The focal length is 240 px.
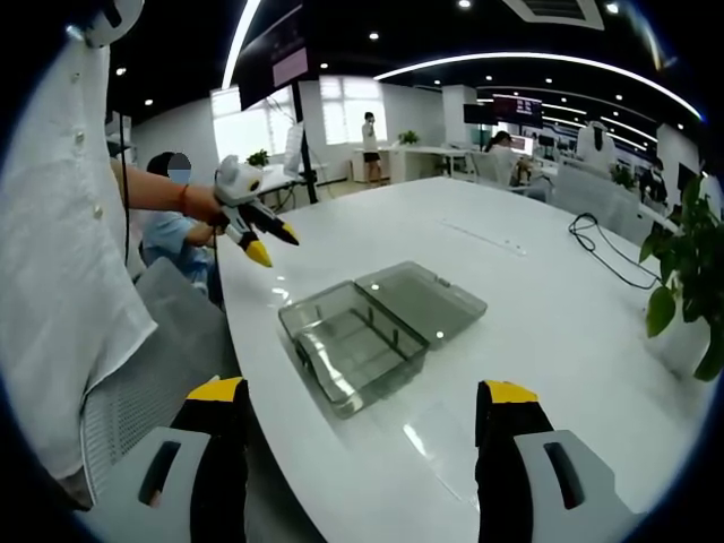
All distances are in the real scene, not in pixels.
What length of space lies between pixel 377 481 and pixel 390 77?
6.640 meters

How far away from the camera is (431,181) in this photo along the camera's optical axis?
1.138 meters

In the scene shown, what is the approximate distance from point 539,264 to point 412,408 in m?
0.416

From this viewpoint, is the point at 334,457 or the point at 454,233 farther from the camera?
the point at 454,233

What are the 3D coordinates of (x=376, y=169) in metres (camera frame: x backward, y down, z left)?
(-4.341, -2.102, -0.267)

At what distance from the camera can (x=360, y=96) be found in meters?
4.411

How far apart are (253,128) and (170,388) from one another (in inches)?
204.70

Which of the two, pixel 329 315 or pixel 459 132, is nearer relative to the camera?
pixel 329 315

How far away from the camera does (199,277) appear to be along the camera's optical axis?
857 millimetres

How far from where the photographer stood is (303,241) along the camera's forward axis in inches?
23.69

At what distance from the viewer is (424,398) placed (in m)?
0.225

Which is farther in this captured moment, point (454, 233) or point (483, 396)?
point (454, 233)

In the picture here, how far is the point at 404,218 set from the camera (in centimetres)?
67.4

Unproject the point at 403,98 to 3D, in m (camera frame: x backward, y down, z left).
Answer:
(-4.823, -4.543, -1.043)

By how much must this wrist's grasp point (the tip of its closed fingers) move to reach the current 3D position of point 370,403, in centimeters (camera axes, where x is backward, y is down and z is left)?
(-9.8, 6.9, -0.4)

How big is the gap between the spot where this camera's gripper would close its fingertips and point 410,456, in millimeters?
121

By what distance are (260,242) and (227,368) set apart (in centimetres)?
19.9

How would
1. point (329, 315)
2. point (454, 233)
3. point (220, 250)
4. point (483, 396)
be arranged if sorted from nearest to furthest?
1. point (483, 396)
2. point (329, 315)
3. point (454, 233)
4. point (220, 250)

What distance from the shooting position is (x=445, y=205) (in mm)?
767

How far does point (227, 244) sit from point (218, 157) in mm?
4542

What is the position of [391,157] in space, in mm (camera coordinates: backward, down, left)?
(-3864, -2114, -524)

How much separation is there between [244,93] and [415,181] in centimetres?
102.8

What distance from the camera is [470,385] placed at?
0.229m

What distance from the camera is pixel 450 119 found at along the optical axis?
450.3cm

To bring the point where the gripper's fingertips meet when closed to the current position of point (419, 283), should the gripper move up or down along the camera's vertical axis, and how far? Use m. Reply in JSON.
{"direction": "up", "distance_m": 0.052}

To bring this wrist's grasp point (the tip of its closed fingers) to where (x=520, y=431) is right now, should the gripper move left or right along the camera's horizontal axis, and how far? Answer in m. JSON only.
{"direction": "right", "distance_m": 0.052}

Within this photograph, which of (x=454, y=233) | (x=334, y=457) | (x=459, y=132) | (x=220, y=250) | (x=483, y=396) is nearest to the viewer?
(x=483, y=396)
